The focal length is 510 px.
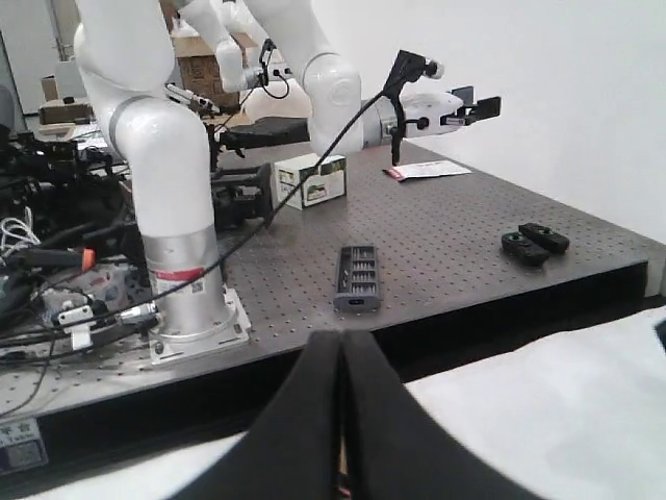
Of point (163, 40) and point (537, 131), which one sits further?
point (537, 131)

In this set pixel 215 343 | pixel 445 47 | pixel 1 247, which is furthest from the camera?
pixel 445 47

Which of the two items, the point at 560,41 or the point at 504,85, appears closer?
the point at 560,41

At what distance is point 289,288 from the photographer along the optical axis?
0.832 meters

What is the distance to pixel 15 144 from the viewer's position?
3.844 ft

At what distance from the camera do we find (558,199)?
1133mm

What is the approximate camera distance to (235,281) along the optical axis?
0.860m

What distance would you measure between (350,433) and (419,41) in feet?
5.201

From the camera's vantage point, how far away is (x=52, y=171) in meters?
1.203

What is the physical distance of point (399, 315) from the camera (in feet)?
2.452

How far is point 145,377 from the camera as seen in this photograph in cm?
62.7

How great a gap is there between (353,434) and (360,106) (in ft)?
2.327

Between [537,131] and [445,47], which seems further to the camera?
[445,47]

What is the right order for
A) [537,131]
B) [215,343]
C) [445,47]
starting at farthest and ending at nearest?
[445,47]
[537,131]
[215,343]

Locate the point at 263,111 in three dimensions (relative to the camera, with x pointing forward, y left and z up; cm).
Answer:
(223.3, 30.4, 50.3)

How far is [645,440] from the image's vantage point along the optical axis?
1.936ft

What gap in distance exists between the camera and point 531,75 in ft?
3.702

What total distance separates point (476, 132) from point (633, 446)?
935 mm

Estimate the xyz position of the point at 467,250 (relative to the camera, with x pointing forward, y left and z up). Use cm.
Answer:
(95.2, -24.8, -4.2)

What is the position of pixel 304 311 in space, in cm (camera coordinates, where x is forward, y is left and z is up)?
(76.2, 4.4, -12.5)

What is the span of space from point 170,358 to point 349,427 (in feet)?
1.989

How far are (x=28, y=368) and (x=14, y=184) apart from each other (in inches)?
24.54

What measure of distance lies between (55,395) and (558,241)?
814mm
